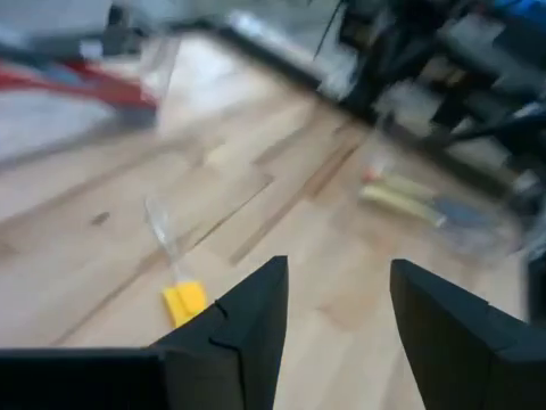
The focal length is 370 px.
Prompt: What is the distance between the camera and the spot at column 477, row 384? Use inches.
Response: 2.4 in

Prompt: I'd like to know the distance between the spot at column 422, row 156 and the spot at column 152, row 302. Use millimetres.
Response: 571 mm

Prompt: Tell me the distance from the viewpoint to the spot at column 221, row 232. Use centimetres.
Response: 43.9 cm

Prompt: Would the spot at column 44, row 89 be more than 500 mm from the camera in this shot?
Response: nope

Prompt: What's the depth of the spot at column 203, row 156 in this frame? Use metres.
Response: 0.531 m

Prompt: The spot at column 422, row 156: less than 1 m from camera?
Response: yep

